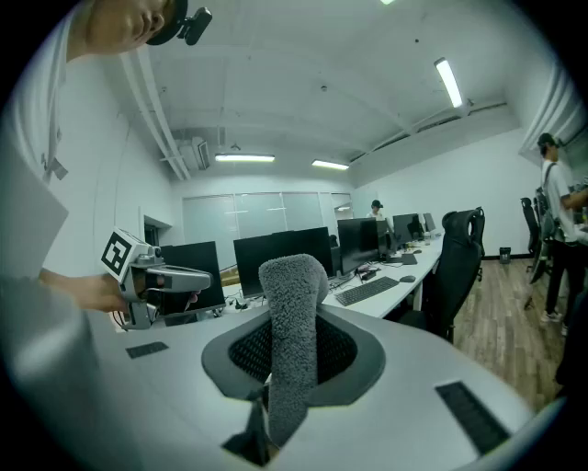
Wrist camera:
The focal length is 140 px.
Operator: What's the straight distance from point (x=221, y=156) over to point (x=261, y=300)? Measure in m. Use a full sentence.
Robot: Point (x=221, y=156) and point (x=261, y=300) sit about 2.716 m from each other.
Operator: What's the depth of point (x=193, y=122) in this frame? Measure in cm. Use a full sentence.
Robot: From the viewpoint of this photo, point (x=193, y=122) is 177.8 cm away.
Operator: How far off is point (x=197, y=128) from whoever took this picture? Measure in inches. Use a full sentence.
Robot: Point (x=197, y=128) appears at a camera distance of 79.8 in.
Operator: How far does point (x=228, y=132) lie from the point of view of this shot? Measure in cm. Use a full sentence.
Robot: The range from the camera to point (x=228, y=132) is 261.7 cm.
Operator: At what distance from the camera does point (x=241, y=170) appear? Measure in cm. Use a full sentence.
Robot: The camera sees point (x=241, y=170) at a depth of 333.1 cm.
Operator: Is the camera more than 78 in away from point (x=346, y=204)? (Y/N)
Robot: Y
